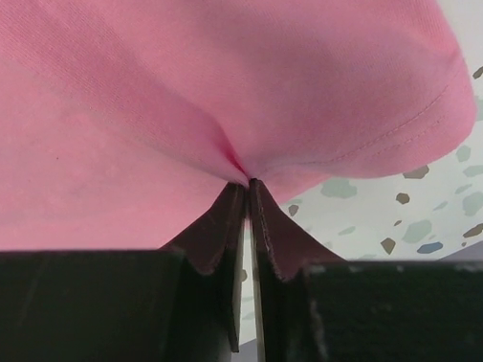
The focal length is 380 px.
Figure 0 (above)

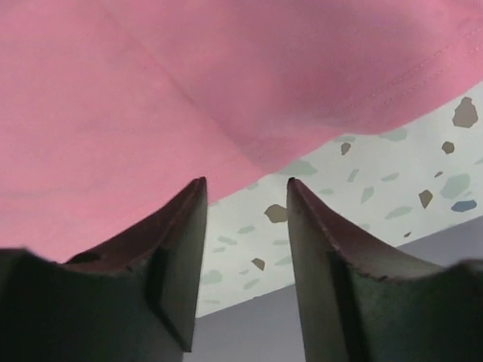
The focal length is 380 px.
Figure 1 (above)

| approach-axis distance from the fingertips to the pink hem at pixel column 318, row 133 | 3.7 centimeters |
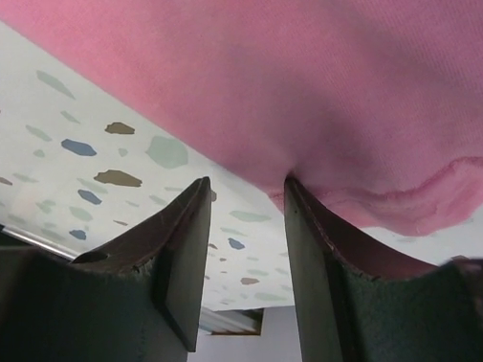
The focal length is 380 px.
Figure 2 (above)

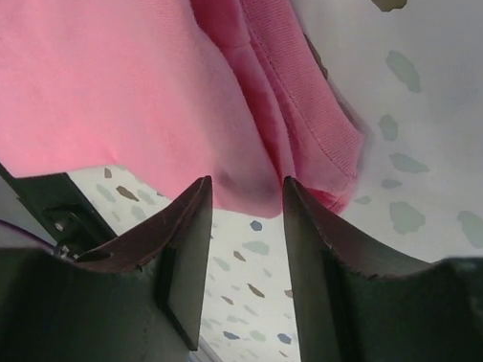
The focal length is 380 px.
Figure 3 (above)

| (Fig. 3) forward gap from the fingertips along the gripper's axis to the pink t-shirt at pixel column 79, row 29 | 4.2 centimeters |
